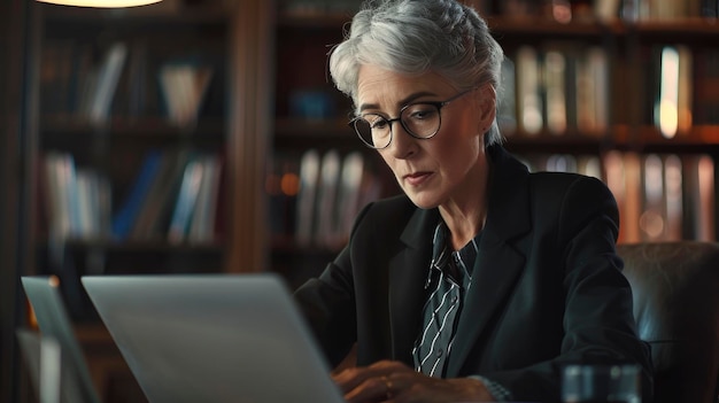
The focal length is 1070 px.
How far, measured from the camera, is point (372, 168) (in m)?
3.73

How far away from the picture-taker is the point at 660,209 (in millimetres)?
3646

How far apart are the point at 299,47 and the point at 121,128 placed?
69cm

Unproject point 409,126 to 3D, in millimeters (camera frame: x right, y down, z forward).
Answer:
(80, -120, 1709)

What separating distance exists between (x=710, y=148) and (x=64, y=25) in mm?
2306

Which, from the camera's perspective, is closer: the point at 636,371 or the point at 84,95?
the point at 636,371

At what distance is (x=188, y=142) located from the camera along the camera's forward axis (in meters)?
3.73

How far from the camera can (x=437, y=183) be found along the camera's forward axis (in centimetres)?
172

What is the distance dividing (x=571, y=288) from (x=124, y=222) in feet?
8.02

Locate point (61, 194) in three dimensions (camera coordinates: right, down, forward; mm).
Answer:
(-1030, -24, 3688)

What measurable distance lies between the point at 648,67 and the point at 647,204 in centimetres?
49

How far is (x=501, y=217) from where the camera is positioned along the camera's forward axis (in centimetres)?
170

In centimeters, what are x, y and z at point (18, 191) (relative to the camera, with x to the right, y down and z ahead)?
(-116, -4, 364)

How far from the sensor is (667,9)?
3.73m

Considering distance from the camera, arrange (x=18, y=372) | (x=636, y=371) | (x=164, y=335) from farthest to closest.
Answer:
(x=18, y=372), (x=164, y=335), (x=636, y=371)

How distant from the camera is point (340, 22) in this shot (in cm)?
370

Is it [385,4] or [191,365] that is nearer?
[191,365]

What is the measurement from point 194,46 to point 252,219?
669 millimetres

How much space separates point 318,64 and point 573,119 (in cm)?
92

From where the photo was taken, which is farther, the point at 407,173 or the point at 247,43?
the point at 247,43

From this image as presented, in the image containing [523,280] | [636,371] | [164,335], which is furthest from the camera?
[523,280]

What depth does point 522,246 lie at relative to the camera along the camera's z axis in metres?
1.66

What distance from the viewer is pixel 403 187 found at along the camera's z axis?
5.73 ft
